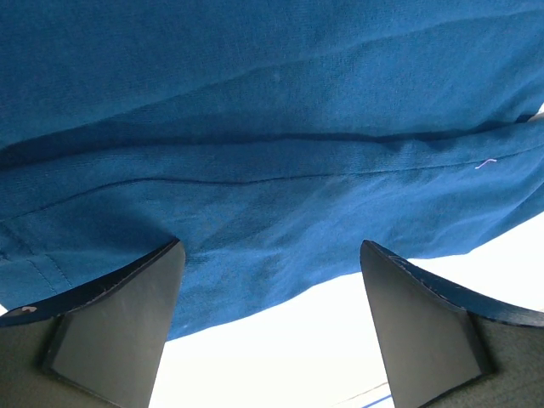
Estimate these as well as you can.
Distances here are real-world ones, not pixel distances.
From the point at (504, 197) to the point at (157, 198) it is 20 cm.
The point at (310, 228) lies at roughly 17 cm from the camera.
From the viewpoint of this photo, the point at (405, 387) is 10 cm away.
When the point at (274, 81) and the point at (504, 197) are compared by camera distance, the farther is the point at (504, 197).
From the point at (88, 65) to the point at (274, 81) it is 6 cm.
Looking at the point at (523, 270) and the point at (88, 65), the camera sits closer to the point at (88, 65).
